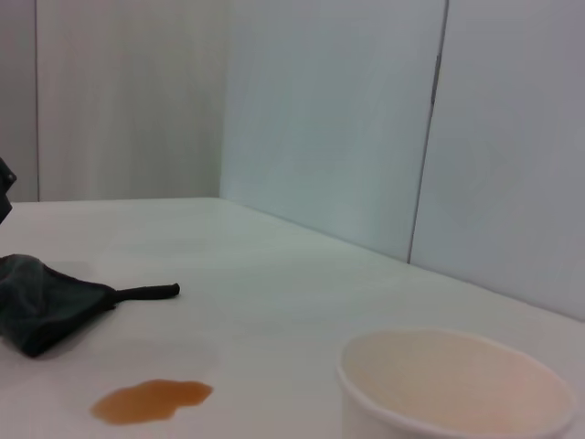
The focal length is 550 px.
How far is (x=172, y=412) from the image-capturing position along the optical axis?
11.09 inches

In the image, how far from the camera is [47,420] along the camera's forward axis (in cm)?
27.2

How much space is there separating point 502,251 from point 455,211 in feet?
0.197

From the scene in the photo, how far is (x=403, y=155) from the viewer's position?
1.946 feet

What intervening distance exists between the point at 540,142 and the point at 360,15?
262 millimetres

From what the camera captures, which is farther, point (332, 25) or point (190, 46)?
point (190, 46)

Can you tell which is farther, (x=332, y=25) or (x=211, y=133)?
(x=211, y=133)

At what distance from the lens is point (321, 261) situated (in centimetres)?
57.7

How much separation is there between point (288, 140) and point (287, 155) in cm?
2.1

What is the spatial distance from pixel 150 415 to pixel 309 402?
3.26 inches

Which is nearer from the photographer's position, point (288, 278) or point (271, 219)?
point (288, 278)

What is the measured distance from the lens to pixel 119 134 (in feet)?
4.214

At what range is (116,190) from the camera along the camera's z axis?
1.320 metres

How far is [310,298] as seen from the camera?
46.2cm

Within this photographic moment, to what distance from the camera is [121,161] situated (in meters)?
1.288

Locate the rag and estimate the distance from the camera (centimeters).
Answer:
(46, 306), 35.2 centimeters

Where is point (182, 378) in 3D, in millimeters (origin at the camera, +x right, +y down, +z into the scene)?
(-66, 89, 316)

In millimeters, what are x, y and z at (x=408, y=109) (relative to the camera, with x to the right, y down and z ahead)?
(115, -118, 585)
